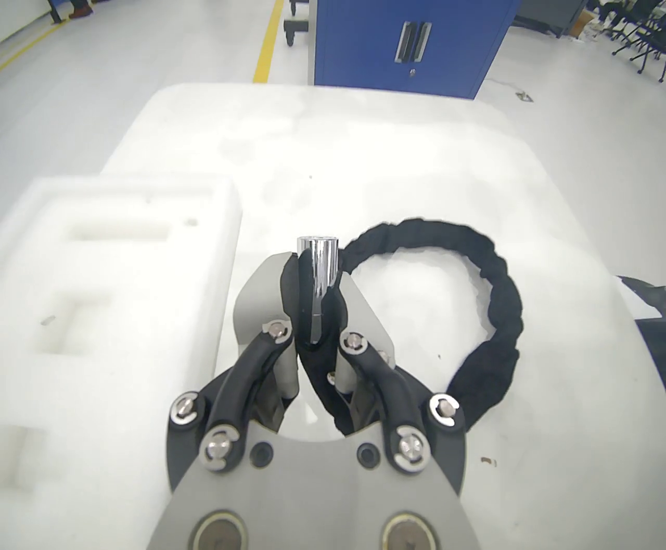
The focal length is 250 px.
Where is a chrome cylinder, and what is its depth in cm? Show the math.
Pixel: (318, 267)
Opposite edges: (317, 236), (317, 342)
Apparent size = 342 - 236 = 106 px
True size ≈ 4.7 cm
Depth = focal length * true size / apparent size = 250 * 4.7 / 106 = 11.1 cm
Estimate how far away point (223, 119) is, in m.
0.359
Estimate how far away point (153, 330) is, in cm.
17.2
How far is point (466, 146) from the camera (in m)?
0.354
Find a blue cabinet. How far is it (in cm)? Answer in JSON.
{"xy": [405, 42], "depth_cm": 75.9}
